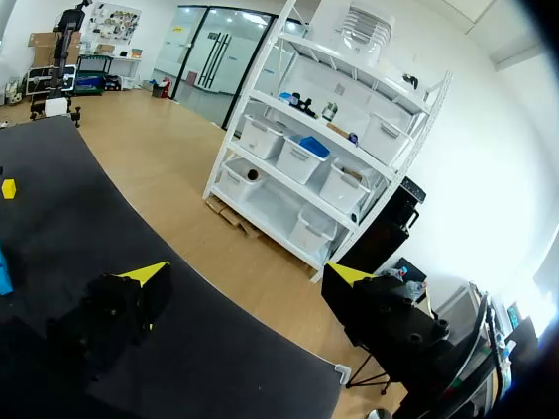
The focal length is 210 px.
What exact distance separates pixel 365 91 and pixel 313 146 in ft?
2.12

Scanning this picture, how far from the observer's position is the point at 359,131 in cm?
149.2

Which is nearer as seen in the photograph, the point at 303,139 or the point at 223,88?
the point at 303,139

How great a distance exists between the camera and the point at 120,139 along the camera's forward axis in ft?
5.56

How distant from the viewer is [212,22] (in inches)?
98.43

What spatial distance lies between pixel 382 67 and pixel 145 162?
2200mm

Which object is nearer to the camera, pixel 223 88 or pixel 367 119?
pixel 367 119

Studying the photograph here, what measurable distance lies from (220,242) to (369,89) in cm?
162.1

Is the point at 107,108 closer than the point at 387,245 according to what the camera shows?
No

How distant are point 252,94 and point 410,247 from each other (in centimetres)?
188.4

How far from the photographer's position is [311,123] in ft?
3.97

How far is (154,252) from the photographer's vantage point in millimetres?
325

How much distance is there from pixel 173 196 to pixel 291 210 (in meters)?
1.03

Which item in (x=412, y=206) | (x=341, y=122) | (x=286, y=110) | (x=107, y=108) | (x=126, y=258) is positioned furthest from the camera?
(x=107, y=108)

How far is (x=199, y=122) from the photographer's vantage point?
3.09m

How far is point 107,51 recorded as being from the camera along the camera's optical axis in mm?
1916

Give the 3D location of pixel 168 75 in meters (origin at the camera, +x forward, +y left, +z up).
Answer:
(3.220, 2.218, 2.751)

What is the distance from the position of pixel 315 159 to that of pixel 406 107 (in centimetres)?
84.3

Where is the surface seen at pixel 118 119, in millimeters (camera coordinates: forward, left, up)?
(1946, 2082, 1155)

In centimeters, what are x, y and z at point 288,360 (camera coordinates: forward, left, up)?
(29.0, -2.5, -25.8)

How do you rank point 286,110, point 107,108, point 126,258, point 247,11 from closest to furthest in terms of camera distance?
1. point 126,258
2. point 286,110
3. point 107,108
4. point 247,11

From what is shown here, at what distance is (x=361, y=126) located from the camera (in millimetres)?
1475

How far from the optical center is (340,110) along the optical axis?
1.49m
